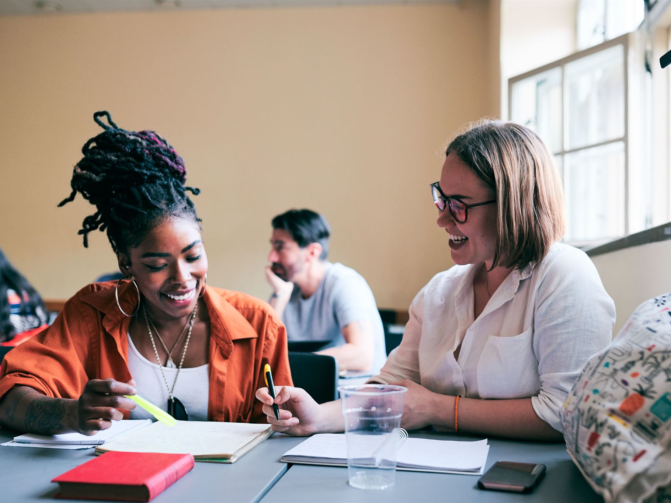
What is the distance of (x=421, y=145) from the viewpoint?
185 inches

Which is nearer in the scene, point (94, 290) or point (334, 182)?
point (94, 290)

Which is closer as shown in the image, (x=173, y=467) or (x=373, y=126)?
(x=173, y=467)

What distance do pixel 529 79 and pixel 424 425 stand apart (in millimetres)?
2765

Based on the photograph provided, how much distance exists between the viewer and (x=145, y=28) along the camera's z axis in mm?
4924

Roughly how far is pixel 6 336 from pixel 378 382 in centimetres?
211

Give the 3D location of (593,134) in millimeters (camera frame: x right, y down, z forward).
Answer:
(1318, -600, 3103)

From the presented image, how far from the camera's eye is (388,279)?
15.4 feet

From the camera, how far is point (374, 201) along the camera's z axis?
473cm

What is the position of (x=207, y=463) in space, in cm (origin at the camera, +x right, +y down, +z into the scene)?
(-24, 39, 111)

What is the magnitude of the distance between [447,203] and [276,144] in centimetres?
348

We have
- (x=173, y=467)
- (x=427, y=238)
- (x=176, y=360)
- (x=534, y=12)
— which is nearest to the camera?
(x=173, y=467)

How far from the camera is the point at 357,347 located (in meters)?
2.83

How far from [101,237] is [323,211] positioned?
71.6 inches

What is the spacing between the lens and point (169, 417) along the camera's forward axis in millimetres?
1335

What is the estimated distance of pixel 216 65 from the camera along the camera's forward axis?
4.88m

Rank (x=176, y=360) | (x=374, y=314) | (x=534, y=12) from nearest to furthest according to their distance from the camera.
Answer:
1. (x=176, y=360)
2. (x=374, y=314)
3. (x=534, y=12)

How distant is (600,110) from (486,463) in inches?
97.9

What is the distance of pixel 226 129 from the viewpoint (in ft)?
16.0

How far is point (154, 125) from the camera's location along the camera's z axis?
16.2 ft

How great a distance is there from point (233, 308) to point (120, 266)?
0.33 meters

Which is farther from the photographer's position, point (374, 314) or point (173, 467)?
point (374, 314)

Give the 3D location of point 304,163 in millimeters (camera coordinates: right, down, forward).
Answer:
(-247, -698, 4800)
